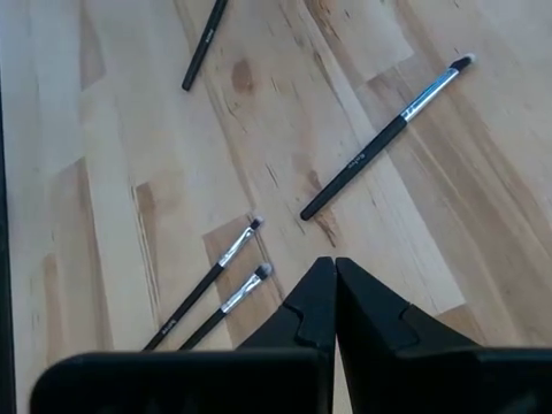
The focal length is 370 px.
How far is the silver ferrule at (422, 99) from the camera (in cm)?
21.4
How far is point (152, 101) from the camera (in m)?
0.302
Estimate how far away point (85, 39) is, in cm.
35.8
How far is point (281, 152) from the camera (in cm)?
24.6
